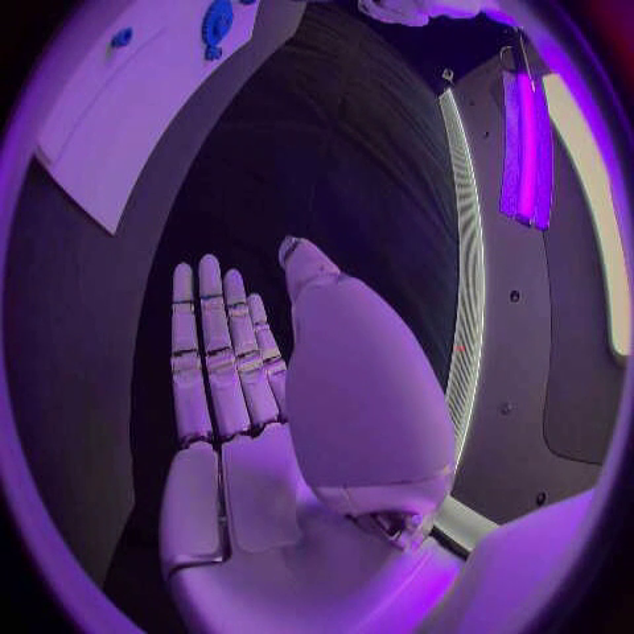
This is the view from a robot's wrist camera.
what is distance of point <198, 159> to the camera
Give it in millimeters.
About 260 millimeters.
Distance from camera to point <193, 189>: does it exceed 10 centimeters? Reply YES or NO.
YES
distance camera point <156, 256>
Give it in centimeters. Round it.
The depth is 23 centimeters.
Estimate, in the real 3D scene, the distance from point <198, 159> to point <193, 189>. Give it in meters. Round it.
The distance is about 0.06 meters.
